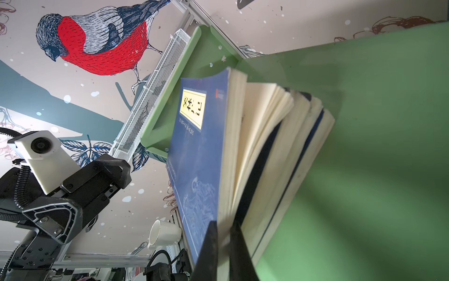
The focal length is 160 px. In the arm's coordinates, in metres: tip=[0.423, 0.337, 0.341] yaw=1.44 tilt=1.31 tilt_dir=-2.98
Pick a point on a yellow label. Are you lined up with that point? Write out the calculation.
Yellow label: pixel (194, 98)
Where the gripper would land if lowered vertically: (258, 237)
Offset right in the picture ≈ -0.017 m
Offset up in the picture ≈ 0.114 m
Picture right, in the arm's axes = (cos(yaw), sin(yaw)) = (cos(1.44), sin(1.44)) = (0.130, 0.991)
Picture up, in the arm's axes = (-sin(yaw), cos(yaw)) = (-0.991, 0.130)
Move = offset right × picture right + offset up × picture up = -0.017 × (0.130, 0.991) + 0.114 × (-0.991, 0.130) = (-0.115, -0.002) m
Goal = tip + move = (0.423, 0.337) + (-0.115, -0.002) = (0.308, 0.335) m
Length of the move = √((-0.115)² + (-0.002)²) = 0.115 m
Lined up (within 0.02 m)? 0.115 ≥ 0.02, so no
